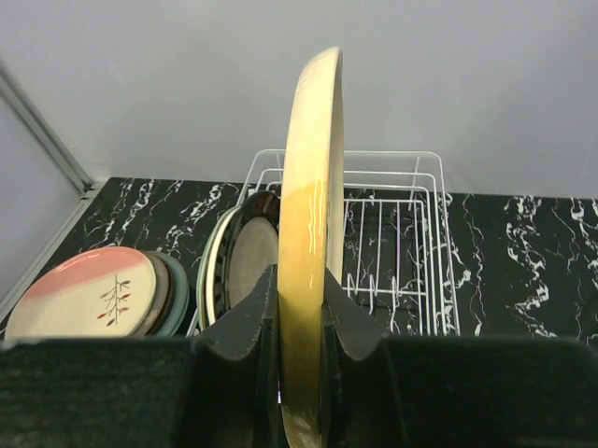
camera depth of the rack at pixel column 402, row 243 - 24.6 inches
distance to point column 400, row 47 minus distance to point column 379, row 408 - 18.1 inches
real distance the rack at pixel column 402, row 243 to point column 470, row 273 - 4.6 inches
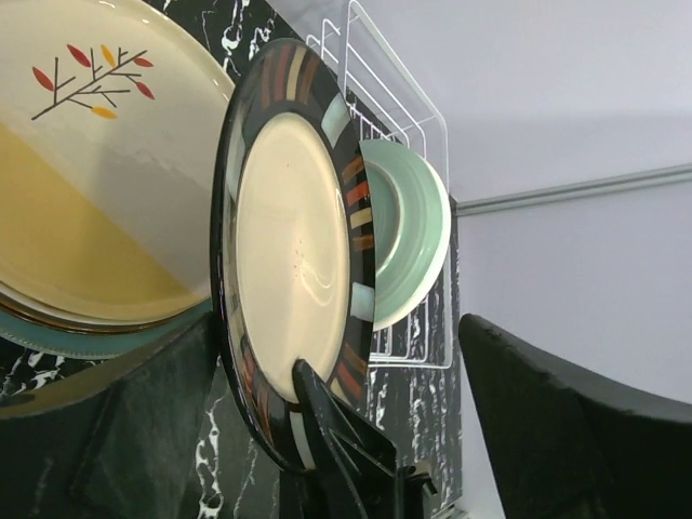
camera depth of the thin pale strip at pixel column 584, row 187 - 37.5 inches
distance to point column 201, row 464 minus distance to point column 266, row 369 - 7.1 inches
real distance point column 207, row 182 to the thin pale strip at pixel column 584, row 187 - 36.1 inches
